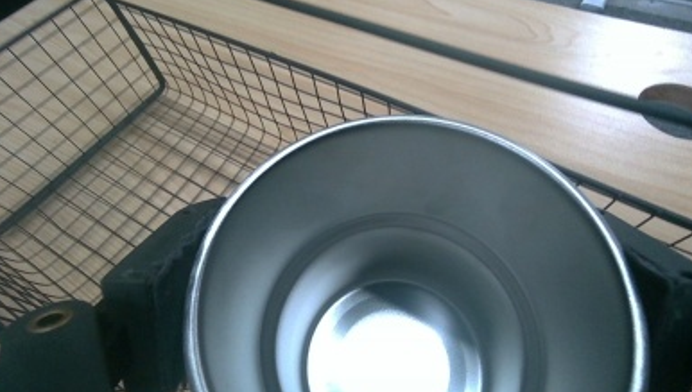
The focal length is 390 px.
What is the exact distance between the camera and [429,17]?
0.32 metres

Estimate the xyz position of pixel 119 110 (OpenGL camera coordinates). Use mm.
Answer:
(-166, 63, -287)

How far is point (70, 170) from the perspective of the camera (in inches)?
10.07

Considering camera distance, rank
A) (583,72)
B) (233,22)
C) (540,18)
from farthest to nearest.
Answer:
(233,22)
(540,18)
(583,72)

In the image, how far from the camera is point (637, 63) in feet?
0.89

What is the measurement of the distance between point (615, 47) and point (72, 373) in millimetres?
354

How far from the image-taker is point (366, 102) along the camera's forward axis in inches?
10.57

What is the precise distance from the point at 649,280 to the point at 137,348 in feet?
0.28

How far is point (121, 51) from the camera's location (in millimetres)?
327

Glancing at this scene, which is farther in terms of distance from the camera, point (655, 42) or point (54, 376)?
point (655, 42)

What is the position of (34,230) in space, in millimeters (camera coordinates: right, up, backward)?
(-189, -21, -238)

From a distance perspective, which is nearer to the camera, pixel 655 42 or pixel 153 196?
pixel 153 196

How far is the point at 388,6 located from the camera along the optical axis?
332mm

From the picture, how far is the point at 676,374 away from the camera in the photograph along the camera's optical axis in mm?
64

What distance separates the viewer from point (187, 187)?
24.4 centimetres

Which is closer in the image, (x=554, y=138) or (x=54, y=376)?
(x=54, y=376)

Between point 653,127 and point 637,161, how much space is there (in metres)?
0.03

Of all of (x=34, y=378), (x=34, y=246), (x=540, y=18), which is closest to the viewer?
(x=34, y=378)

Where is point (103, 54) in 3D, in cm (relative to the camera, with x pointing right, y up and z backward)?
(-20.3, 11.8, -32.7)

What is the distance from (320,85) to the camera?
0.929 ft

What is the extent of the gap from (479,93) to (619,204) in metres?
0.11

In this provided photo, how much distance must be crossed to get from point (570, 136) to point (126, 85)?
32.0 cm

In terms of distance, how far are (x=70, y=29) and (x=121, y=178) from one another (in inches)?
7.92
